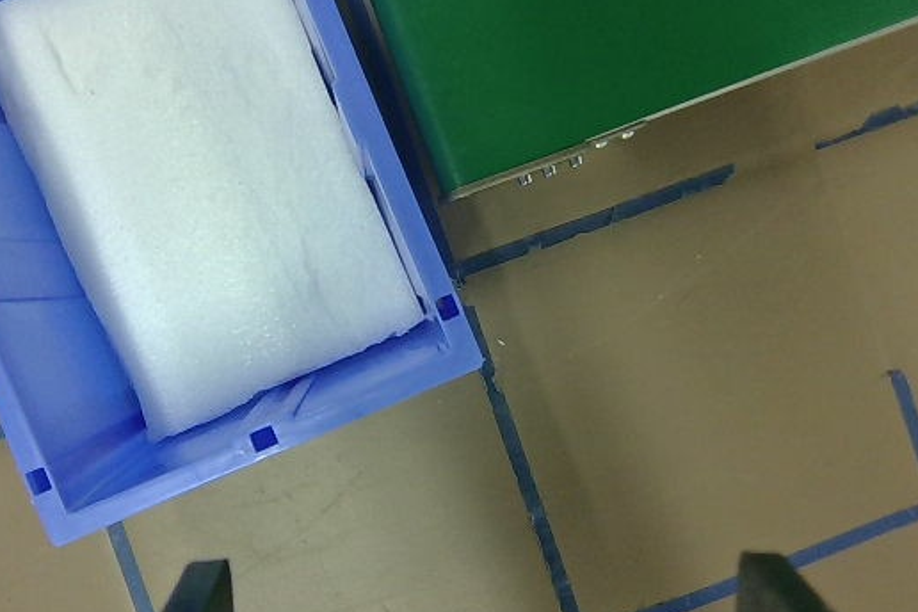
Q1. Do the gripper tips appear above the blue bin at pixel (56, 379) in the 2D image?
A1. No

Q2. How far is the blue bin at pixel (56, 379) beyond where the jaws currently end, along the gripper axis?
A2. 227 millimetres

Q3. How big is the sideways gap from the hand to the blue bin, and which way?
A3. Left 181 millimetres

